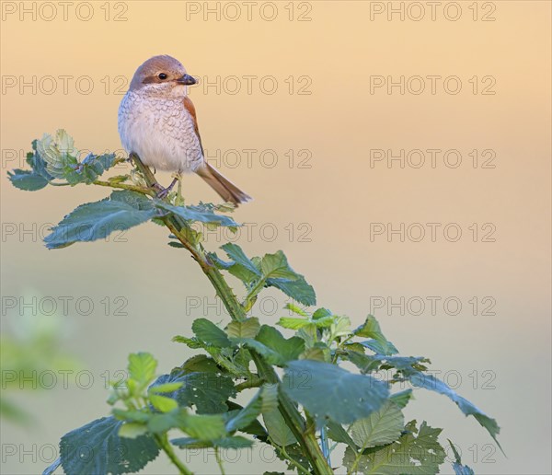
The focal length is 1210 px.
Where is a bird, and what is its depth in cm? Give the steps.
Location: (167, 126)
Edges: (136, 71), (235, 203)
Size in pixels = √((235 - 136)² + (203 - 71)²) = 165 px
Physical size ≈ 11.5 cm
Depth = focal length × physical size / size in pixels = 1210 × 11.5 / 165 = 84.3 cm
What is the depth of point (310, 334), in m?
0.466
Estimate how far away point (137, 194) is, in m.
0.482
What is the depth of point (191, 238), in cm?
47.1
